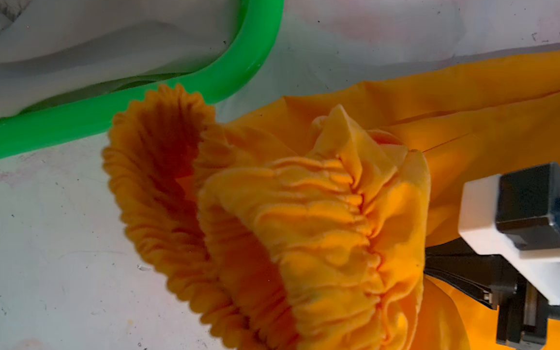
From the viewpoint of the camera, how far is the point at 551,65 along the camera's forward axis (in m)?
0.272

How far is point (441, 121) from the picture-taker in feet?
0.875

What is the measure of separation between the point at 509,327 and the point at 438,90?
18.5 centimetres

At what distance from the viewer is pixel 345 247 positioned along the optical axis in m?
0.082

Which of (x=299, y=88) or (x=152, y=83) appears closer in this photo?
(x=152, y=83)

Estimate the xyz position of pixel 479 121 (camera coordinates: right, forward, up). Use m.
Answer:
(0.173, 0.268, 0.043)

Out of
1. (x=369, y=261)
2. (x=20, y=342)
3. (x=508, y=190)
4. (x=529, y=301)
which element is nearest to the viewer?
(x=369, y=261)

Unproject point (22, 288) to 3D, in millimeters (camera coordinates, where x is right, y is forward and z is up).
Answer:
(-202, 291, -88)

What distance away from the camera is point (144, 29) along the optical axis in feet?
0.741

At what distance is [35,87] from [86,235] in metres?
0.130

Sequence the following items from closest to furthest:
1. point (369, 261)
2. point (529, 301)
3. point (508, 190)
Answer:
point (369, 261), point (508, 190), point (529, 301)

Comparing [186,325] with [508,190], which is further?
[186,325]

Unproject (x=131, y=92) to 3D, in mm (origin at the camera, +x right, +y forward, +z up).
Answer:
(-76, 202, 38)

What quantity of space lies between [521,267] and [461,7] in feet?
0.781

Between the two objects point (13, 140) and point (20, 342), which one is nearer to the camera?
point (13, 140)

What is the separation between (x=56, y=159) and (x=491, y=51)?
379 mm

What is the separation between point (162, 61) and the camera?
214 mm

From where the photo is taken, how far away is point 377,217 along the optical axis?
8.9 cm

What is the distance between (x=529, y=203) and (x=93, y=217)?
1.007 ft

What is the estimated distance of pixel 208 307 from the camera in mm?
95

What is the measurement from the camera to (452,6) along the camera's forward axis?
29.8 centimetres

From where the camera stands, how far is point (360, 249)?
0.083 m
